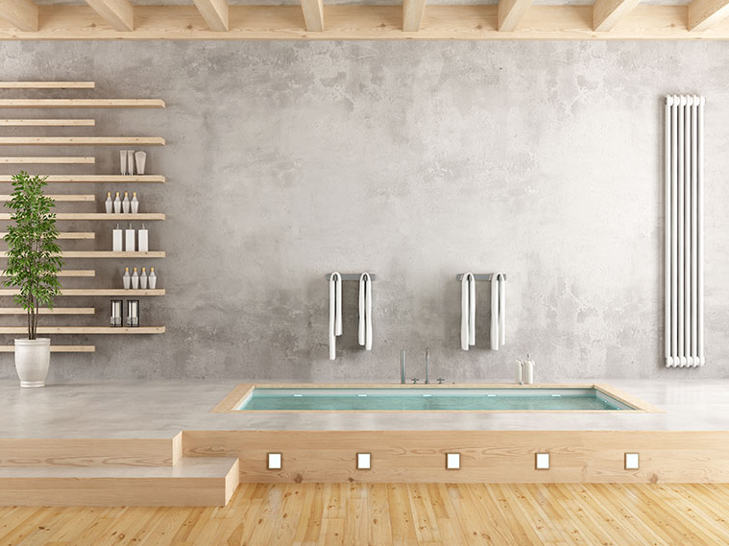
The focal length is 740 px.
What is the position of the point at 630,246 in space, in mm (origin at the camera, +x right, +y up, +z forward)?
(2184, 221, 6100)

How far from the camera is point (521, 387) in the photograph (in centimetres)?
561

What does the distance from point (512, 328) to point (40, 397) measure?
3634 mm

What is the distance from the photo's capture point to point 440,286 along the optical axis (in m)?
6.10

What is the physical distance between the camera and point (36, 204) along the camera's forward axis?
5576mm

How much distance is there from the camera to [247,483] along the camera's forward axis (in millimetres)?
4160

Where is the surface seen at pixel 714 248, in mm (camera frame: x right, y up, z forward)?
(2871, 205, 6102)

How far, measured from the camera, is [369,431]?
416 centimetres

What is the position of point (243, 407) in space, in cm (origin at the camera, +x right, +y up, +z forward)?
(-83, -92, 510)

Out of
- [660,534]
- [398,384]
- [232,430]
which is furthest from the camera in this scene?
[398,384]

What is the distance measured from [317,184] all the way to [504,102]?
1674 millimetres

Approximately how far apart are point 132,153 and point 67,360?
1778 mm

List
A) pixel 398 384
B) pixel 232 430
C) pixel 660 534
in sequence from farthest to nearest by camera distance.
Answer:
pixel 398 384
pixel 232 430
pixel 660 534

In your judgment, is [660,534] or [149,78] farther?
[149,78]

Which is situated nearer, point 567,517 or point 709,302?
point 567,517

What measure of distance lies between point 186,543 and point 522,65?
453 cm

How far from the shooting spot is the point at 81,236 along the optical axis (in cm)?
592

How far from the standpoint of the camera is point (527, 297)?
20.0ft

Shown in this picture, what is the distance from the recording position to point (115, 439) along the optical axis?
3.97 m

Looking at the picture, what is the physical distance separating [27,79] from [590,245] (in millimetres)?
4810

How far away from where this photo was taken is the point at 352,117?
606cm

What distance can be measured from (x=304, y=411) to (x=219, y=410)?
542mm
